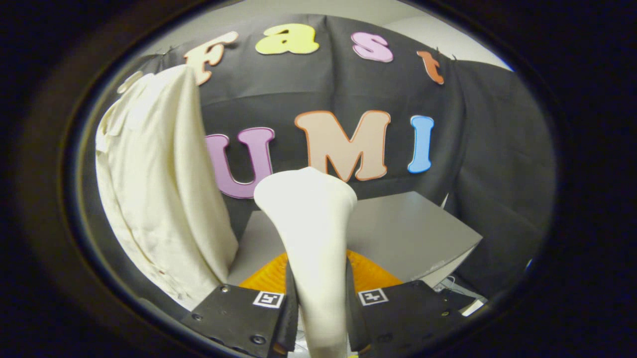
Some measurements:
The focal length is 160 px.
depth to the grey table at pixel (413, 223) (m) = 0.369
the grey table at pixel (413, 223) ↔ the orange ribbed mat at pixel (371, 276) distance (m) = 0.353
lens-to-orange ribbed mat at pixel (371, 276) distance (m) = 0.090
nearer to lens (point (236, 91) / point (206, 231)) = point (206, 231)
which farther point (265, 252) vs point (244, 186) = point (244, 186)
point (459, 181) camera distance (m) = 0.714
